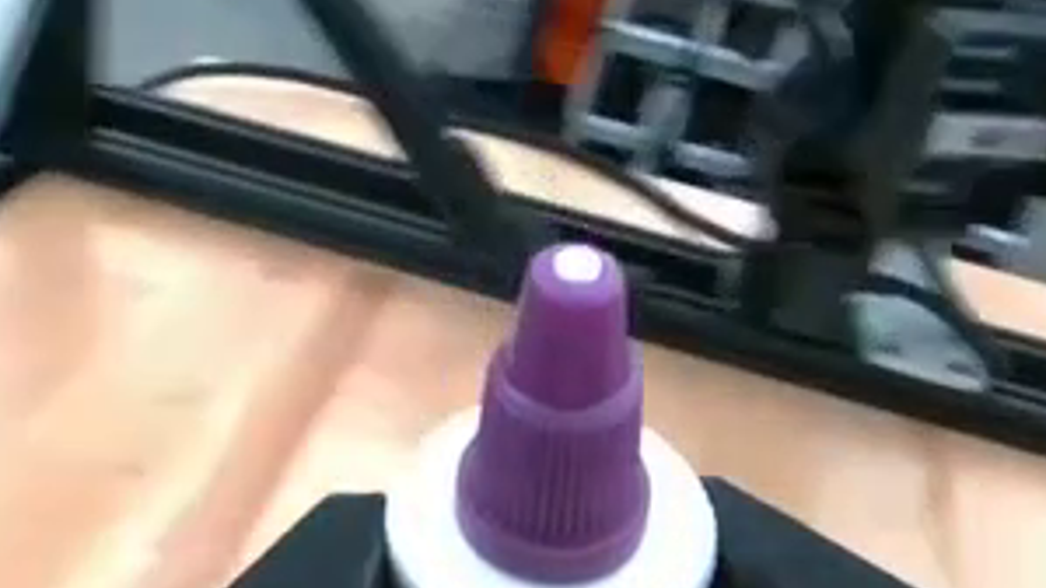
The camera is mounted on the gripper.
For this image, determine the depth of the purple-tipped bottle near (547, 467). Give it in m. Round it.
about 0.08 m
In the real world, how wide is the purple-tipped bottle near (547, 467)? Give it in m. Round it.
about 0.01 m
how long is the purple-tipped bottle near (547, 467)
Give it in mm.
about 25 mm
